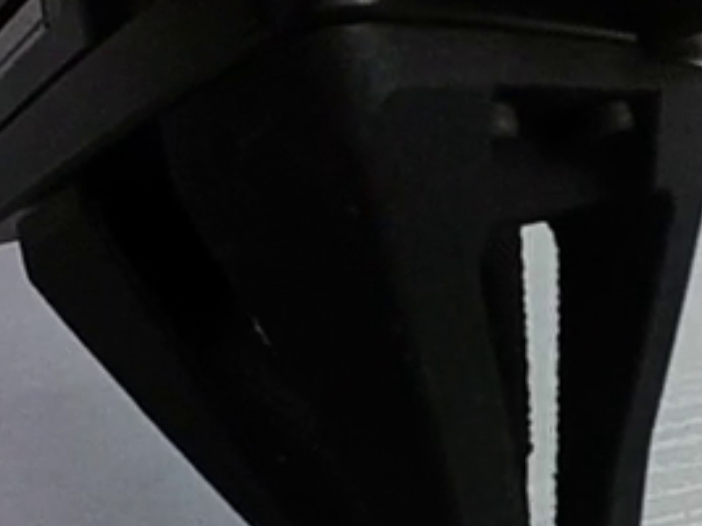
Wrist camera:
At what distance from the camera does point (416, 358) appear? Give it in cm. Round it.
7 cm
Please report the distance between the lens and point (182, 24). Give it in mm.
69 mm
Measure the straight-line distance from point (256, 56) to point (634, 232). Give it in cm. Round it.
5 cm
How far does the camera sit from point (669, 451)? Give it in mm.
202 mm
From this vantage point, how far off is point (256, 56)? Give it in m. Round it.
0.06 m
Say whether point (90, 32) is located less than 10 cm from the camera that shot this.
yep
